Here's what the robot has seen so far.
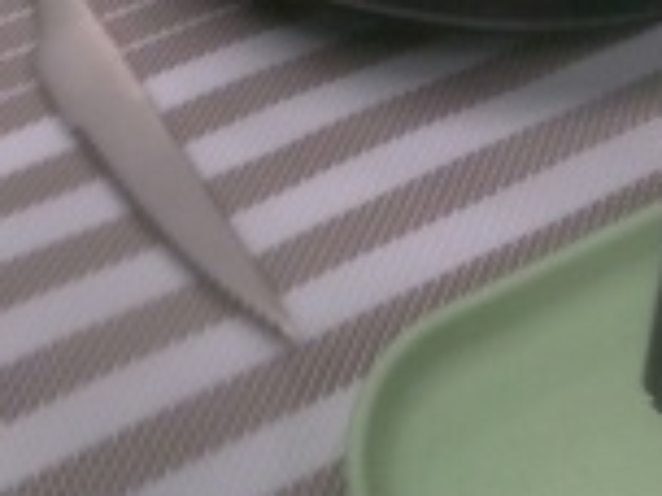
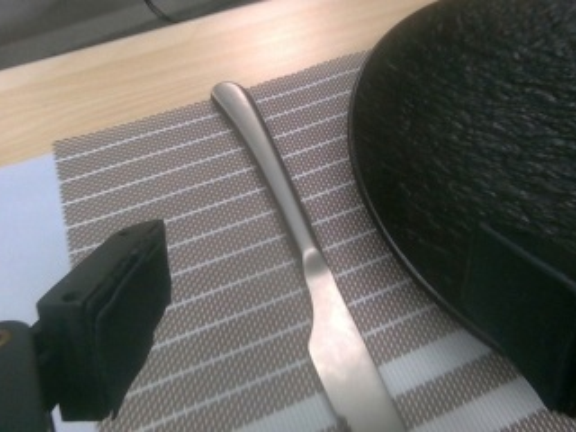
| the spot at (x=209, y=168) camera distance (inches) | 7.3 |
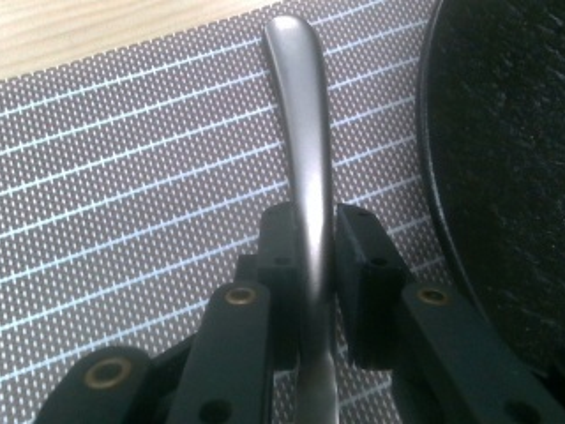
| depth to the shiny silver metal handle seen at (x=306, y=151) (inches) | 4.1 |
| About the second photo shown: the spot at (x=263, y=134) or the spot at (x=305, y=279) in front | spot at (x=305, y=279) |
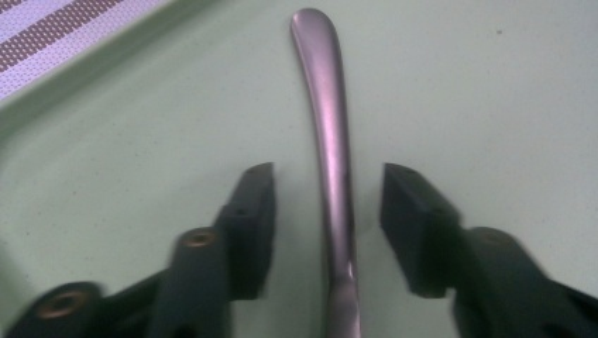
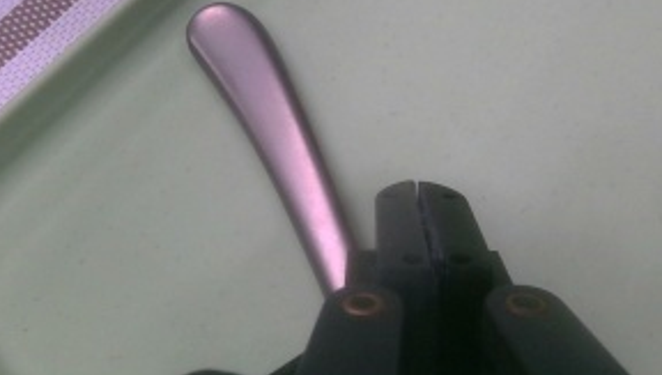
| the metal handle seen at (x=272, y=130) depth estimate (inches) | 4.8 |
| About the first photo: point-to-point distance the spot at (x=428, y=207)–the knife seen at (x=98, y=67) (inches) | 3.3 |
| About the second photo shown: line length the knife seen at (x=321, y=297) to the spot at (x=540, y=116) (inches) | 5.3 |
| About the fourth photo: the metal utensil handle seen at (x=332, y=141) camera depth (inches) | 4.8 |
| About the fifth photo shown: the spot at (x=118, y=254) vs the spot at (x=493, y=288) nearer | spot at (x=493, y=288) |
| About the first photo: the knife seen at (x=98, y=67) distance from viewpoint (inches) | 8.6 |
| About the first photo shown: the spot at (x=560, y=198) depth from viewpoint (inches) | 8.4 |
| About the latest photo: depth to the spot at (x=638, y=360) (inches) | 4.1 |
